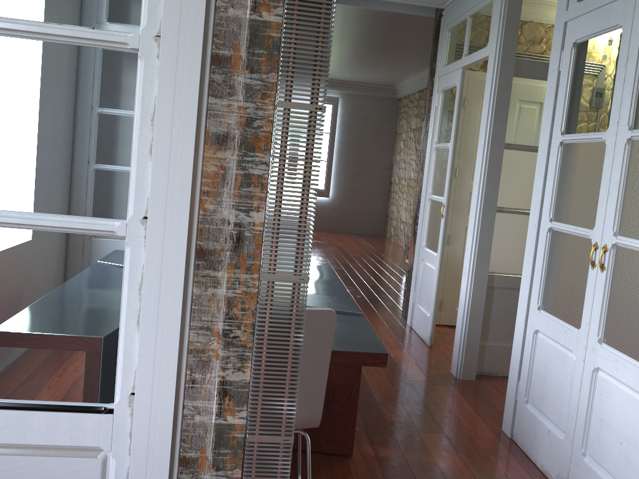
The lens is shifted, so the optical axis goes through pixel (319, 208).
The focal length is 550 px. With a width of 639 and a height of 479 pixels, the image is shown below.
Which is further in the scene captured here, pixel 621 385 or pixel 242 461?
pixel 621 385

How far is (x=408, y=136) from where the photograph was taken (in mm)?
10144

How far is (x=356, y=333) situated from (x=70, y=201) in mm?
1392

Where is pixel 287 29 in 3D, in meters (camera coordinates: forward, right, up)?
(1.24, -0.07, 0.40)

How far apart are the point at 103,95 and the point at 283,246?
0.54m

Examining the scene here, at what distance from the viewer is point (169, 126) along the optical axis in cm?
127

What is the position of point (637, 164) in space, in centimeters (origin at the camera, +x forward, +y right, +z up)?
(218, 126, 17)

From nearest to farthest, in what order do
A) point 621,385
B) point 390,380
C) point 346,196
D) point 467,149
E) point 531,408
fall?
point 621,385
point 531,408
point 390,380
point 467,149
point 346,196

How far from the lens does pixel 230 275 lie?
130cm

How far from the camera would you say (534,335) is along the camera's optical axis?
2.82 m

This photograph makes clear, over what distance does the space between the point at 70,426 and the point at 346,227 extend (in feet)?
32.7

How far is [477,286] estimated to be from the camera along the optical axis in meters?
3.68

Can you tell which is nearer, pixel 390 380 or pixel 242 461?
pixel 242 461

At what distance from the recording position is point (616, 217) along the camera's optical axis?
2.27 m

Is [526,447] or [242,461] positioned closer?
[242,461]

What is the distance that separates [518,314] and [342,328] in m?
1.13

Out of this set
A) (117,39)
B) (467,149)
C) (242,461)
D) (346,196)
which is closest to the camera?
(117,39)

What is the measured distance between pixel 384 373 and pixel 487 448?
985 mm

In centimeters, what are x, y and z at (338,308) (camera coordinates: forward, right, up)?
(272, 9, -49)

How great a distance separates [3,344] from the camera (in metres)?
1.30

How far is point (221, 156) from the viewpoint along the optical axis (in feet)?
4.18

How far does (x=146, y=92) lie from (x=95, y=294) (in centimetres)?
49

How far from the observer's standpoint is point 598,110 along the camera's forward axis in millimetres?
2470
